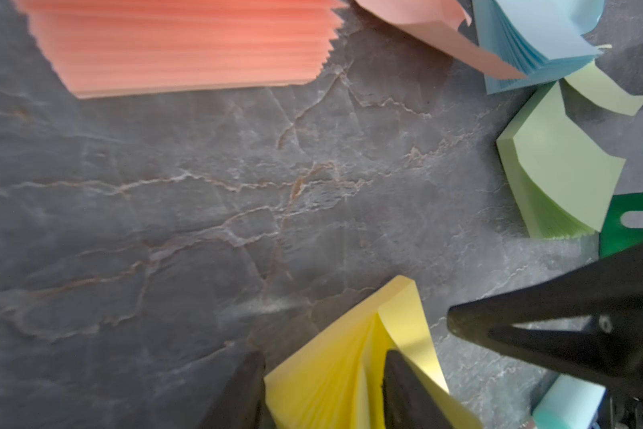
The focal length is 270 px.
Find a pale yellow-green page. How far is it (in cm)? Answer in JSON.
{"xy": [569, 168], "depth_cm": 18.0}
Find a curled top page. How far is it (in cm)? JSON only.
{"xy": [409, 2], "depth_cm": 13.0}
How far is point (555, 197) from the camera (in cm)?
16.6
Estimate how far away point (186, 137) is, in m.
0.091
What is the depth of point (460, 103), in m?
0.157
